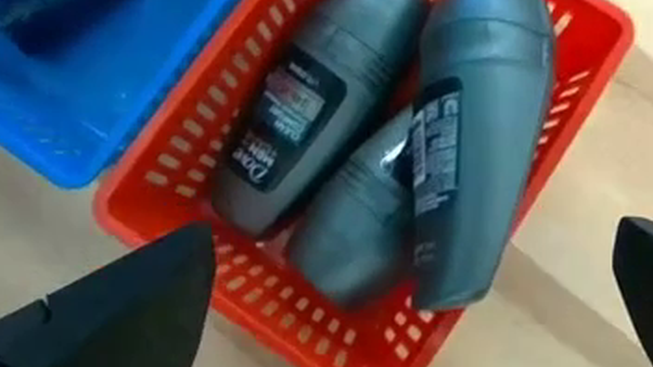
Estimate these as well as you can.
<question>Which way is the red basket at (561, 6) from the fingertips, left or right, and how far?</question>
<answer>Right 5.1 centimeters</answer>
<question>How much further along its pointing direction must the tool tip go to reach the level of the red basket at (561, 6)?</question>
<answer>10.6 centimeters</answer>
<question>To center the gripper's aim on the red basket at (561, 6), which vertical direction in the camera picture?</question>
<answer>Up</answer>
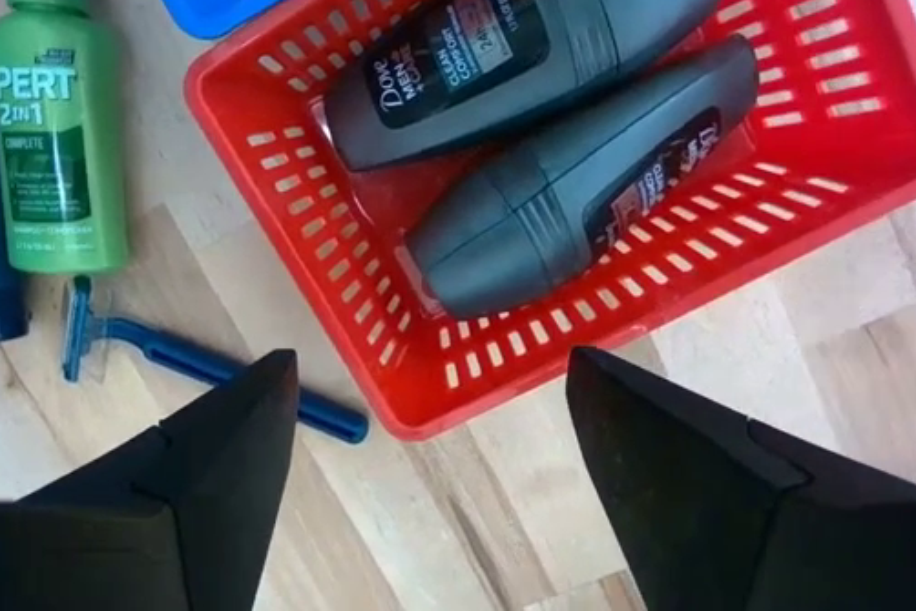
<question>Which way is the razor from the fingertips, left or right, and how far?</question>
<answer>Left 7.7 centimeters</answer>
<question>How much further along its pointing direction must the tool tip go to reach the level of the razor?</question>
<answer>9.3 centimeters</answer>
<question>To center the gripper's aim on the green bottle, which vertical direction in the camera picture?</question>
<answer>Up</answer>
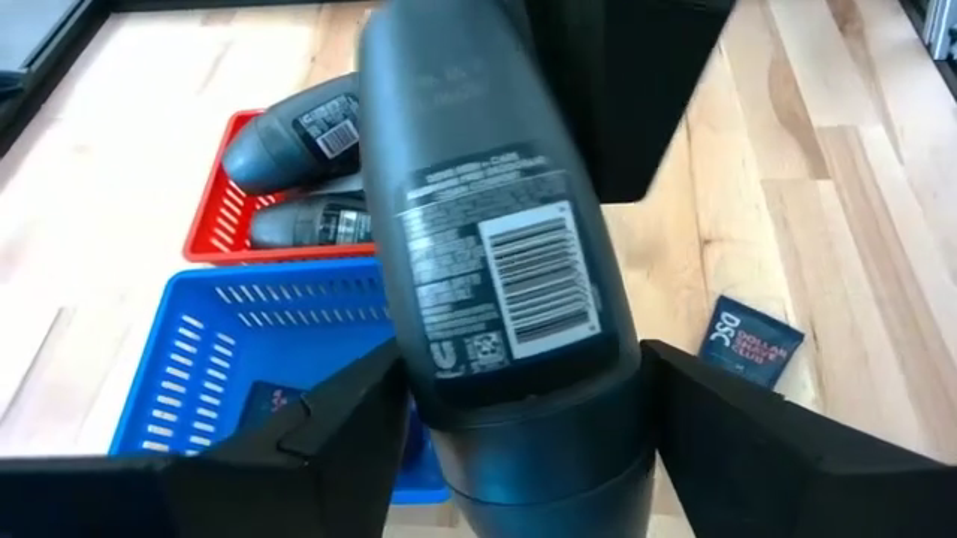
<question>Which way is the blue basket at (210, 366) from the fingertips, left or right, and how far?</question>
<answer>Left 15.2 centimeters</answer>
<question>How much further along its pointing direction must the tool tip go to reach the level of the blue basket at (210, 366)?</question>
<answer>12.1 centimeters</answer>
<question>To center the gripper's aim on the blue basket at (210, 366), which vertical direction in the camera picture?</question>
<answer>Down</answer>
